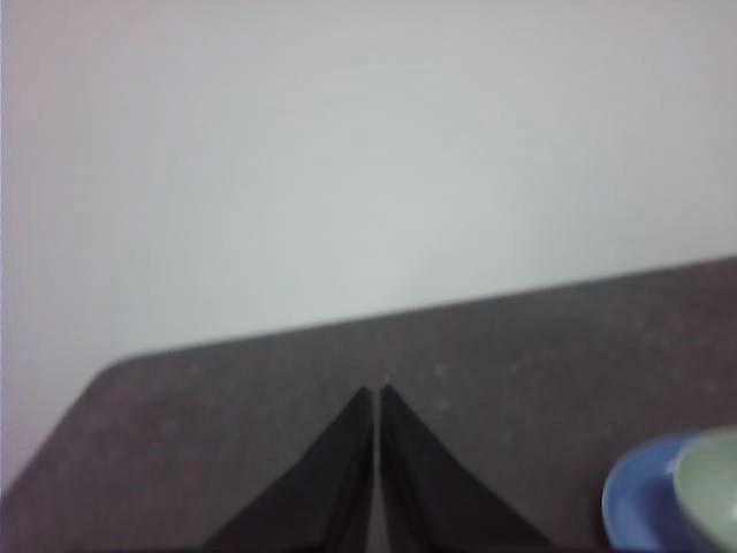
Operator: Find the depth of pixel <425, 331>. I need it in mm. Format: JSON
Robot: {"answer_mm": 708}
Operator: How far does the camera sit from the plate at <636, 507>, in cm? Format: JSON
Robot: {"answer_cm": 37.4}
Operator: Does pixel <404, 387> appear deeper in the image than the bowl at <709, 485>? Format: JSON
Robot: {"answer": true}
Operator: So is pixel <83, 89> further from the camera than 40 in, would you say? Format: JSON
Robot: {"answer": false}
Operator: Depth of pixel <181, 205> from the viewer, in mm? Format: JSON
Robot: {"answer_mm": 679}
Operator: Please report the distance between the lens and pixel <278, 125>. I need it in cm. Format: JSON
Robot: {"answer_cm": 66.9}
